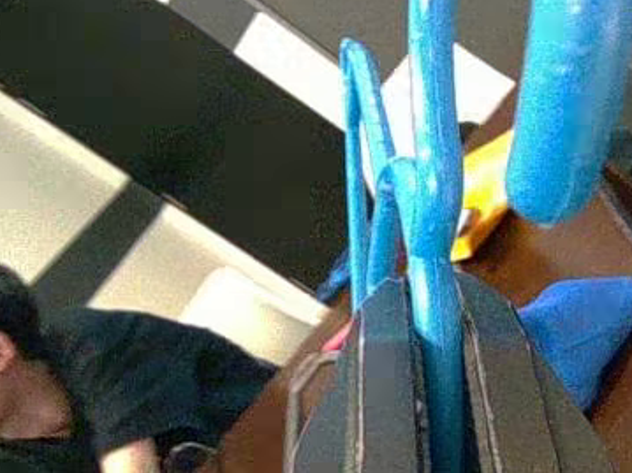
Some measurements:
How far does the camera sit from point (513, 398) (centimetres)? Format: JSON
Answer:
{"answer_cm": 7.5}
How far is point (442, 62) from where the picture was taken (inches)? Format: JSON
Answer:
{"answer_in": 3.6}
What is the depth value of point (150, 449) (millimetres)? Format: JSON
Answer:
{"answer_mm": 976}
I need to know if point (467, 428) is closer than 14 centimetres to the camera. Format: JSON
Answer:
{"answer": true}
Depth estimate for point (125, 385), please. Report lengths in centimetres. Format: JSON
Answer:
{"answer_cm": 102.7}
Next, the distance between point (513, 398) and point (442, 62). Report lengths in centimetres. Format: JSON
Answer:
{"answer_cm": 4.4}
